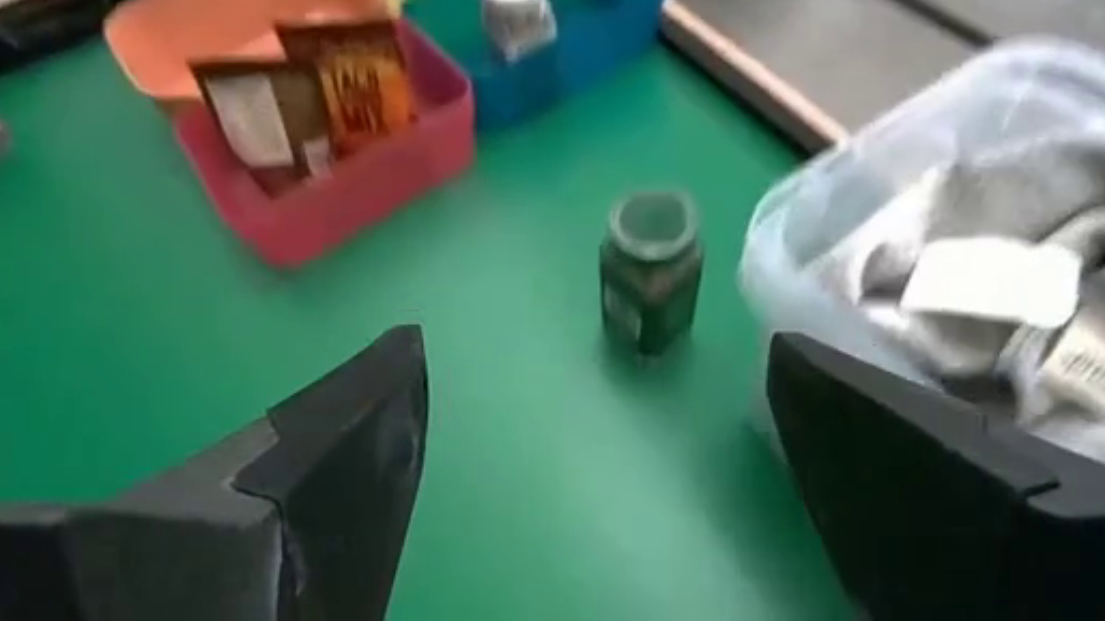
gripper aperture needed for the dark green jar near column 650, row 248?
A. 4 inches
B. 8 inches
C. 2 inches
C. 2 inches
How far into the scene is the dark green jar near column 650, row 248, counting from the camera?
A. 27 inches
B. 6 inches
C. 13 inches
C. 13 inches
